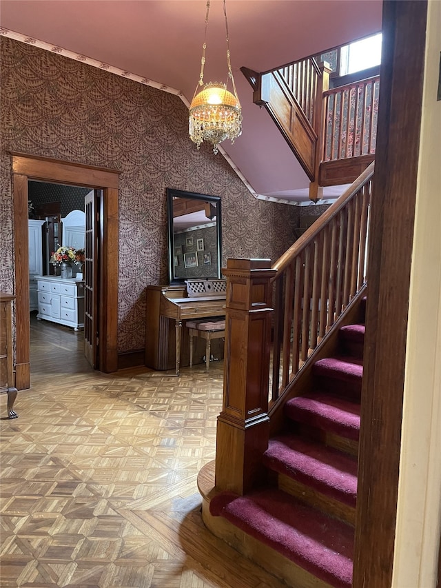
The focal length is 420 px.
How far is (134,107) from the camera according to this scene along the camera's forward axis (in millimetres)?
4754

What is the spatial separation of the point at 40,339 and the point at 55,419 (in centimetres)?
343

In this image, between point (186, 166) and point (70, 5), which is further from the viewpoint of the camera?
point (186, 166)

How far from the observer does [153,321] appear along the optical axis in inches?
196

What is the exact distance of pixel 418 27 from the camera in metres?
0.64

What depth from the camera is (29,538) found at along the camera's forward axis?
6.57ft

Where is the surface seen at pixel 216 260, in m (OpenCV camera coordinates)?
(-0.06, -0.47, 5.80)

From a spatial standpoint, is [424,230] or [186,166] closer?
[424,230]

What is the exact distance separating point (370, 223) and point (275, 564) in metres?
1.65

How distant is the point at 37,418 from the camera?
347 centimetres

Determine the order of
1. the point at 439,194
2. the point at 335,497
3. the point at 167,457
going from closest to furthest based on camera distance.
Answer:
the point at 439,194 < the point at 335,497 < the point at 167,457

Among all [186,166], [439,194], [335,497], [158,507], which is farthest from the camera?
[186,166]

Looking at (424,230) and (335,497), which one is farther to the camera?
(335,497)

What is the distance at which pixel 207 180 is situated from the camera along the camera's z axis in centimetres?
562

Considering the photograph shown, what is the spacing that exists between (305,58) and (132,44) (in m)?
1.64

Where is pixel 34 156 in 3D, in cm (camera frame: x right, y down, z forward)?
(-181, -134, 407)

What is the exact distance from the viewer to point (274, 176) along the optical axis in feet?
19.0

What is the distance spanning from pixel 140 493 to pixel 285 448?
897mm

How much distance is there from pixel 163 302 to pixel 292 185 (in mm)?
2476

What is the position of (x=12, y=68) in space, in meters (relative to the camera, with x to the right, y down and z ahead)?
(-1.93, -2.09, 3.88)

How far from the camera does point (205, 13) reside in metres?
3.36

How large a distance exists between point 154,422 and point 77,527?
1.35m

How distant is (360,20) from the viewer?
329cm
